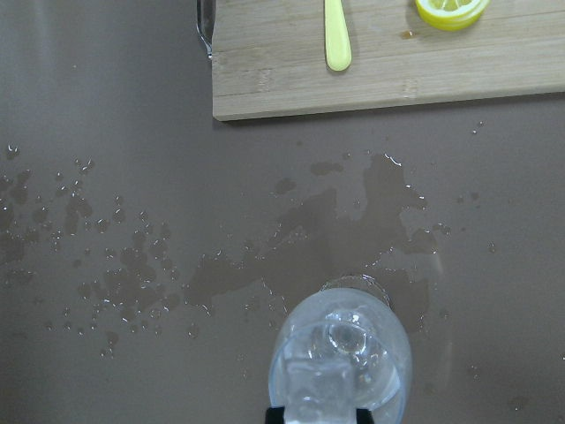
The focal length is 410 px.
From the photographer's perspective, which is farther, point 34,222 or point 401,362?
point 34,222

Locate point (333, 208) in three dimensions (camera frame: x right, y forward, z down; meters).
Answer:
(0.047, 0.387, -0.003)

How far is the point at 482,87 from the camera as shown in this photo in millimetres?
349

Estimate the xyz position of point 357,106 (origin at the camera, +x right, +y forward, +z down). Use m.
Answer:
(0.068, 0.375, -0.096)

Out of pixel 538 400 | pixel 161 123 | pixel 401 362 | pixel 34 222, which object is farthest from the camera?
pixel 34 222

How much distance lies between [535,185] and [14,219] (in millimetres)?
537

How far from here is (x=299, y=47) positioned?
1.266 ft

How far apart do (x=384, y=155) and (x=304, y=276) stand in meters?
0.14

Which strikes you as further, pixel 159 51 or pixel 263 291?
pixel 159 51

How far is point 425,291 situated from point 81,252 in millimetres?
357

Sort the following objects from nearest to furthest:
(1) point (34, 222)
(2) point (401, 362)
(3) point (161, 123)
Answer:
(2) point (401, 362)
(3) point (161, 123)
(1) point (34, 222)

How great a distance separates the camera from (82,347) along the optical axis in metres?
0.44

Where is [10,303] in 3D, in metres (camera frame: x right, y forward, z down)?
(-0.309, 0.460, 0.105)

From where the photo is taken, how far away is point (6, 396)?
1.488ft

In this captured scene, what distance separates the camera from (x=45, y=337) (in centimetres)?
44.7

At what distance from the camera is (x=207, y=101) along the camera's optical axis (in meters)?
0.42

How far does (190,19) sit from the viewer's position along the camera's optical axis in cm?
43.2

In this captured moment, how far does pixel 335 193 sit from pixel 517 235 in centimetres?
16.1

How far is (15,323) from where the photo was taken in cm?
45.7

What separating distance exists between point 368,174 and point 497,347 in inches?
7.33

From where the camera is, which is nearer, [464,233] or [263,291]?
[464,233]

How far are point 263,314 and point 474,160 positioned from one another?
0.24 m

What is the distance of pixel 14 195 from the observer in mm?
468
